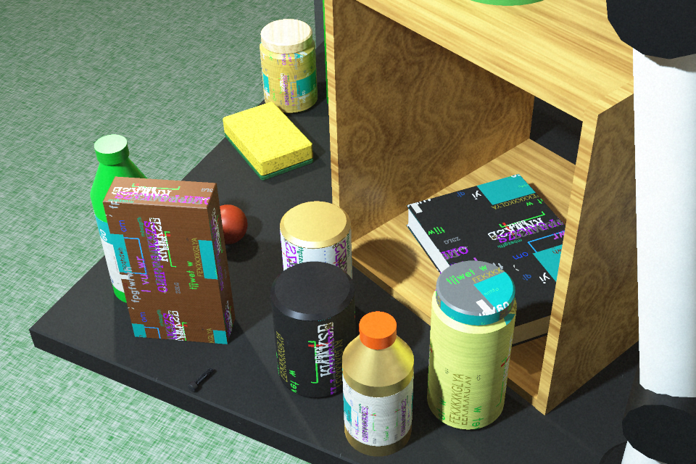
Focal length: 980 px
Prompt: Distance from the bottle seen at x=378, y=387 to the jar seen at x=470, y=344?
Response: My estimate is 83 mm.

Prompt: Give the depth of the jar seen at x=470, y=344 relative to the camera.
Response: 792 mm from the camera.

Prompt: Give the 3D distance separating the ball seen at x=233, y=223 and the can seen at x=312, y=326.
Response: About 241 mm.

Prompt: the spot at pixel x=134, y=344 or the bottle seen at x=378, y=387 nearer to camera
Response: The closer one is the bottle seen at x=378, y=387.

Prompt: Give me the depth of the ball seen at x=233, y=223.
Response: 1038 mm from the camera.

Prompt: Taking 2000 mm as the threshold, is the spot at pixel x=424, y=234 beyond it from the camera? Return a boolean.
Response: false

